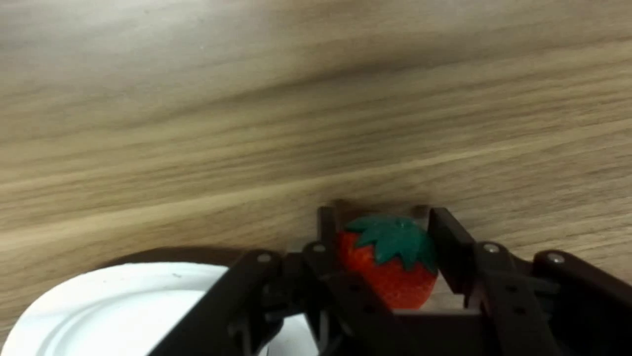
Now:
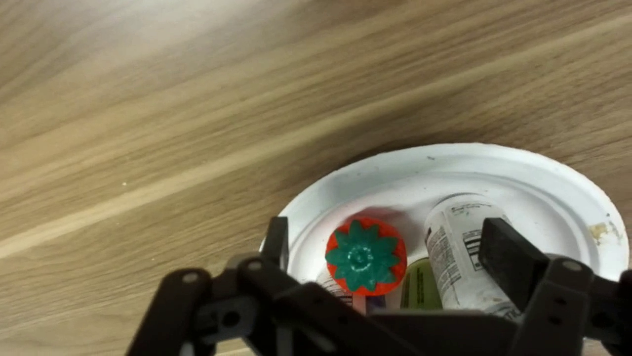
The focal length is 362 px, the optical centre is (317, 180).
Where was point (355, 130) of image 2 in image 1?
[124, 231]
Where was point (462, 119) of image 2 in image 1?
[231, 237]
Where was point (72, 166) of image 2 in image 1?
out of view
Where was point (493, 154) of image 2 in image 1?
hidden
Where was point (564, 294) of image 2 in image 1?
on the gripper
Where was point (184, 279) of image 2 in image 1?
on the gripper
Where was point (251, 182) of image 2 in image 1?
[11, 268]
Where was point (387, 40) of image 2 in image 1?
[150, 153]
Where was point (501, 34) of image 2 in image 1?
[258, 166]
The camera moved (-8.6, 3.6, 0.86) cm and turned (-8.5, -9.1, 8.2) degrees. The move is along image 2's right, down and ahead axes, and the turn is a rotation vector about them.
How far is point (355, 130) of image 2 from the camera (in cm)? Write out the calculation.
In image 1: (124, 231)
Lens distortion: small
Without the rotation = (124, 231) rotated by (8.5, 9.1, -8.2) degrees = (199, 196)
Disparity in x = 199 − 355 = -156 px
Pixels from centre = 199 − 317 = -118 px
Depth = (focal length × move right − pixels from centre × move ahead) / disparity = (362 × (-8.6) − (-118) × 0.86) / (-156) = (-3113.2 − (-101.48)) / (-156) = -3011.72 / (-156) = 19.3 cm
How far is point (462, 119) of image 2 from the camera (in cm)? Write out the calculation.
In image 1: (231, 237)
Lens distortion: small
Without the rotation = (231, 237) rotated by (8.5, 9.1, -8.2) degrees = (296, 189)
Disparity in x = 296 − 462 = -166 px
Pixels from centre = 296 − 317 = -21 px
Depth = (focal length × move right − pixels from centre × move ahead) / disparity = (362 × (-8.6) − (-21) × 0.86) / (-166) = (-3113.2 − (-18.06)) / (-166) = -3095.14 / (-166) = 18.6 cm
